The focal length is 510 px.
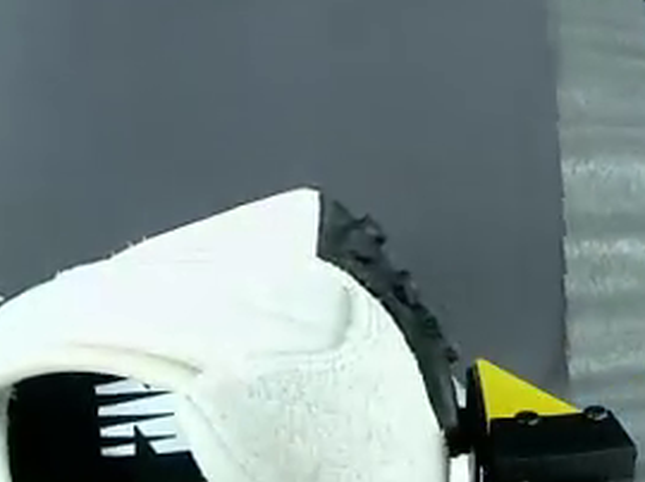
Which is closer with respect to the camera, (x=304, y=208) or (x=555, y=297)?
(x=304, y=208)

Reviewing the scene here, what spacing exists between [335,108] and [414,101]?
0.246 feet

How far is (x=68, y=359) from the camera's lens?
0.083 meters

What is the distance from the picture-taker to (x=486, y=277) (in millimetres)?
435

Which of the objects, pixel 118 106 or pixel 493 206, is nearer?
pixel 493 206

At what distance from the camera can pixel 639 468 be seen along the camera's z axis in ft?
1.326

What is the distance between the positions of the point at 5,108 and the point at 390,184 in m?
0.472

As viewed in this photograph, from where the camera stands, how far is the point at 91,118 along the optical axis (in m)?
0.497

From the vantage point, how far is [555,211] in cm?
43.1

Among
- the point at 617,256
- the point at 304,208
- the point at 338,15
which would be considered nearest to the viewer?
the point at 304,208

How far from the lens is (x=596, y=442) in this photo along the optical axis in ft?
0.249

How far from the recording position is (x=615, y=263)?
0.421 m

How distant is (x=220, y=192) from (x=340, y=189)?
0.114 metres

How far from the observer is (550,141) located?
436 mm

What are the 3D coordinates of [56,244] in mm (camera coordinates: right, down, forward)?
(-290, 13, 492)

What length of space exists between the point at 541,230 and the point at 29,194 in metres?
0.539

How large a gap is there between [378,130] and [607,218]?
9.30 inches

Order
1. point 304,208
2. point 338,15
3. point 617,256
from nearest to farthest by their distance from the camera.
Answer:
point 304,208 → point 617,256 → point 338,15

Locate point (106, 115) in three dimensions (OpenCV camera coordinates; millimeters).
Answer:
(-236, -123, 495)

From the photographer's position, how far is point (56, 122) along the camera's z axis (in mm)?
503

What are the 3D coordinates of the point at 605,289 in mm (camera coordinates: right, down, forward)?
(261, 53, 420)

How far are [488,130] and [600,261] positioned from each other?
0.166 m

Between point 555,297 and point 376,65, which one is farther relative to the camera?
point 376,65
